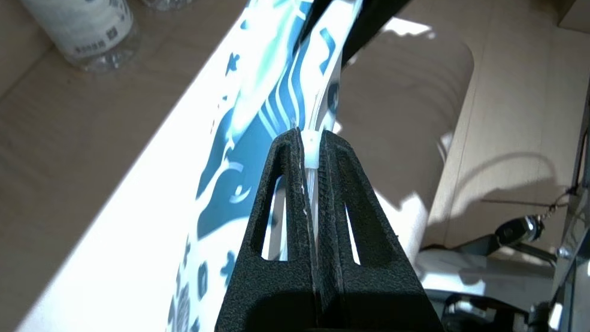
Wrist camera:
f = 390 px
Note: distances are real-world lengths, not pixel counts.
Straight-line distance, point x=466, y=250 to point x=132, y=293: twenty-five inches.
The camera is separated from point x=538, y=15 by forty-seven inches.
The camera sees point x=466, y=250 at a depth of twenty-nine inches.
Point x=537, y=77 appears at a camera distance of forty-three inches.
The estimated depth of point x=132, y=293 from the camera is nine inches.
